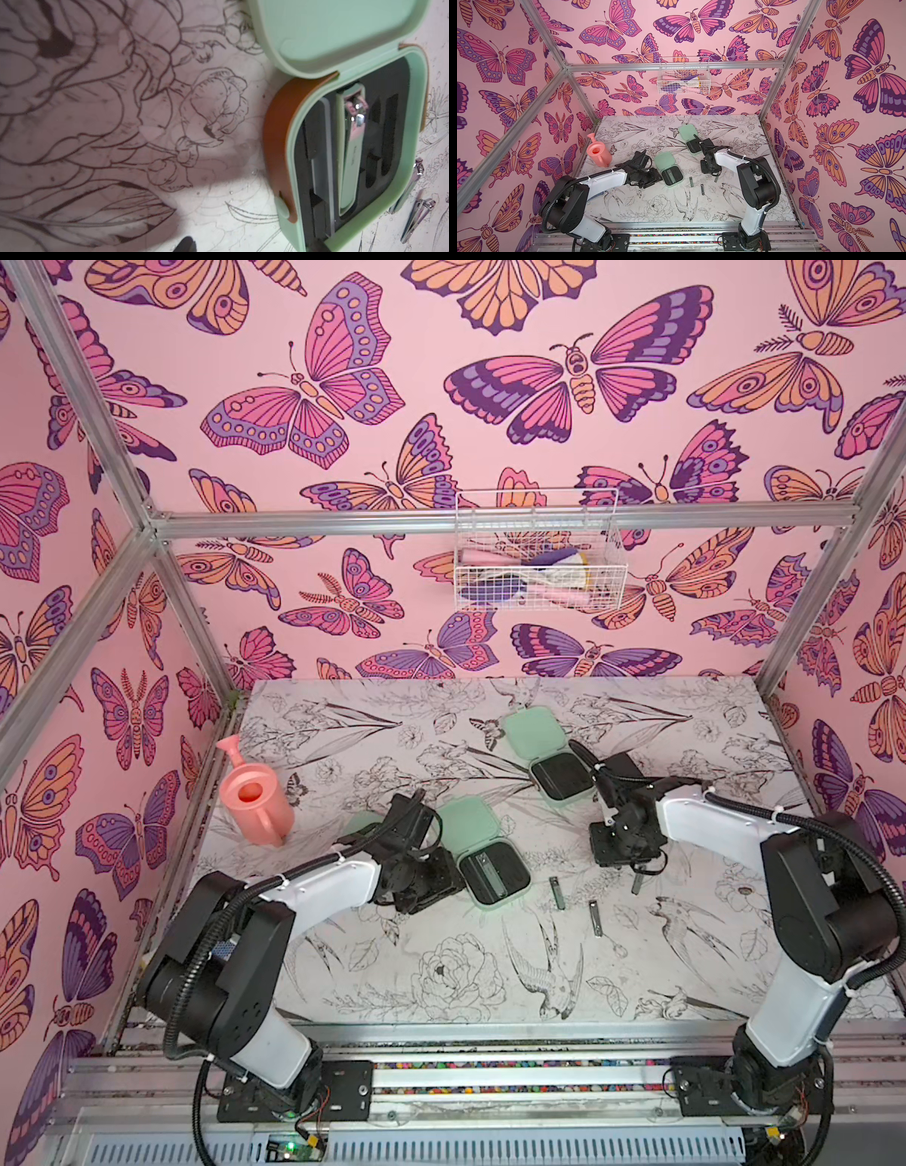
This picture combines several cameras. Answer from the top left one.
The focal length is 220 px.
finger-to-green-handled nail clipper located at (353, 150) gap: 71 mm
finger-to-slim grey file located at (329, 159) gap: 56 mm
